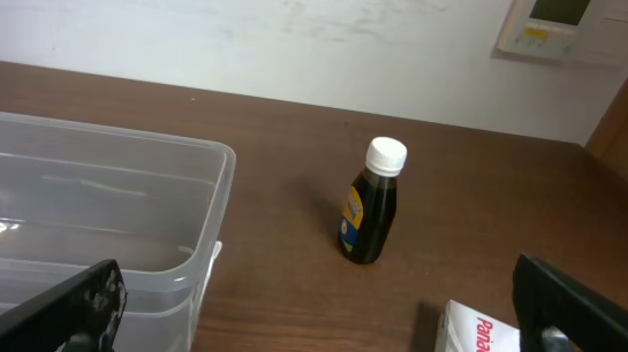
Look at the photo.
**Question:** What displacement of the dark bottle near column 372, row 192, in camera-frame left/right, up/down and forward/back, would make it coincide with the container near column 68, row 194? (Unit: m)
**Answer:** 0.244 to the left, 0.001 down, 0.009 back

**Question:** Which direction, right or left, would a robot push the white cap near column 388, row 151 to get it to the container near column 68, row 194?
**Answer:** left

